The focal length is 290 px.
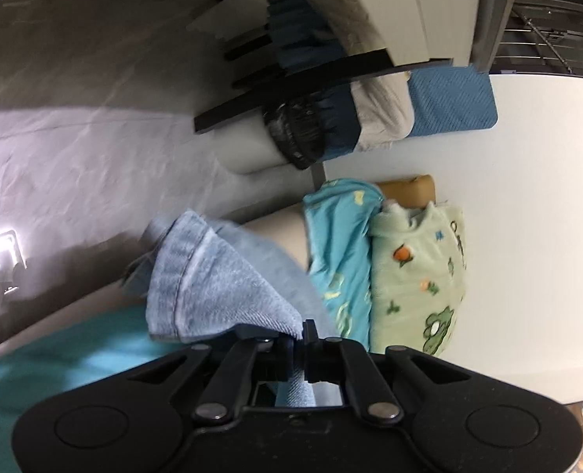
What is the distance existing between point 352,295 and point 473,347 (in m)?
1.078

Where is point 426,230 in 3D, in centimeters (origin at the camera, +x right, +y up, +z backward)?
(39.0, 2.1, -78.3)

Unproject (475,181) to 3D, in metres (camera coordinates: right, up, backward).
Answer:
(0.755, 0.242, -1.022)

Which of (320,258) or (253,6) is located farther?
(253,6)

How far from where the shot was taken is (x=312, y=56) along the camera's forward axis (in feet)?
2.418

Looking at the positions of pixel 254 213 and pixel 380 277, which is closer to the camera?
pixel 380 277

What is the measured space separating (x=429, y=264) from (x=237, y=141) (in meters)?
0.624

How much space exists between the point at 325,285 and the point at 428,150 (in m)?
0.913

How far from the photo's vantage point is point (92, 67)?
18.35 inches

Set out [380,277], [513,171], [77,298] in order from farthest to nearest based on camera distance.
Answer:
[513,171] → [380,277] → [77,298]

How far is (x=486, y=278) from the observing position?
1097mm

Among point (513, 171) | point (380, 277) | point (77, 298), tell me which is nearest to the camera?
point (77, 298)

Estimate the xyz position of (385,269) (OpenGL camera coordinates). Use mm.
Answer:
(227, -78, -680)

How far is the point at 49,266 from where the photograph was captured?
400 mm

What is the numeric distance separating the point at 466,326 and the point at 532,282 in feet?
1.308

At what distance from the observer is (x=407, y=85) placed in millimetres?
942

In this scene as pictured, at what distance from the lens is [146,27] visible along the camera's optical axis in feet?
1.912

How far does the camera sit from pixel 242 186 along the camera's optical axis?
0.919 meters

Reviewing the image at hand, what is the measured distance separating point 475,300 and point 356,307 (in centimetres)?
89.1

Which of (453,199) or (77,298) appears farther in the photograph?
(453,199)

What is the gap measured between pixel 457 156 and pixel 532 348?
3.451 feet

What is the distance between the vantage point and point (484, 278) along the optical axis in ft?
3.613

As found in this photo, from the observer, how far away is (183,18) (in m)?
0.693
